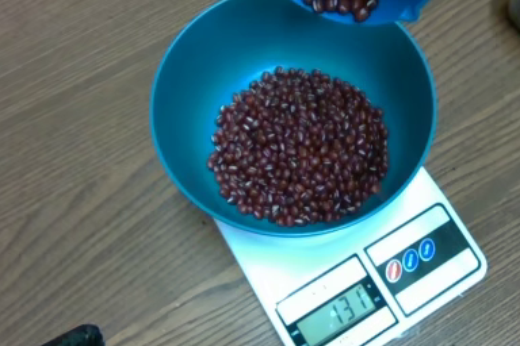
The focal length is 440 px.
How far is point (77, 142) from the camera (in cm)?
36.3
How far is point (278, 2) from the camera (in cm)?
29.2
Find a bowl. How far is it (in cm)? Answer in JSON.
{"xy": [182, 73], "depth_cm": 28.2}
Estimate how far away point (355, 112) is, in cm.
31.2
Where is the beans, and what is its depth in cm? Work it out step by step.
Position in the image: (299, 143)
Endpoints: (217, 122), (385, 175)
Apparent size = sqrt((385 - 217)^2 + (175 - 122)^2) = 176 px
Actual size ≈ 12.7 cm
Distance = focal length * actual size / apparent size = 440 * 12.7 / 176 = 31.8 cm
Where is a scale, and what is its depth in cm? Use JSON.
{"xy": [432, 256], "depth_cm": 31.6}
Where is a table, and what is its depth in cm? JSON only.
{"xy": [25, 154], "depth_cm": 35.9}
